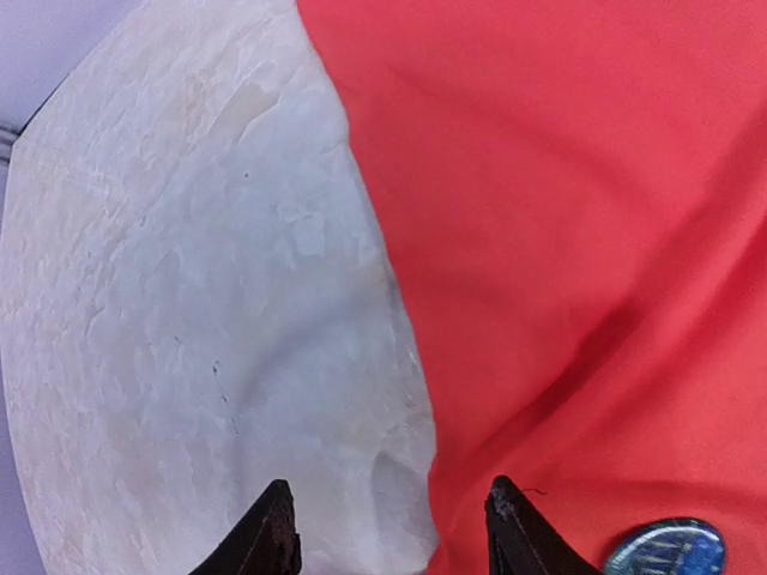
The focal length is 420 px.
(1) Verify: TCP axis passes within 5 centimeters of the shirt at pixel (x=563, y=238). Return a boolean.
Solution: false
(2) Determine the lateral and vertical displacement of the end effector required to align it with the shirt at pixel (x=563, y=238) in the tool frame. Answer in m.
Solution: 0.05 meters to the right; 0.05 meters up
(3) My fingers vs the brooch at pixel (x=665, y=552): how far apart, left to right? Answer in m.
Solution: 0.09 meters to the right
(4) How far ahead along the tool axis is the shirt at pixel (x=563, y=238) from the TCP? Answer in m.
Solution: about 0.05 meters
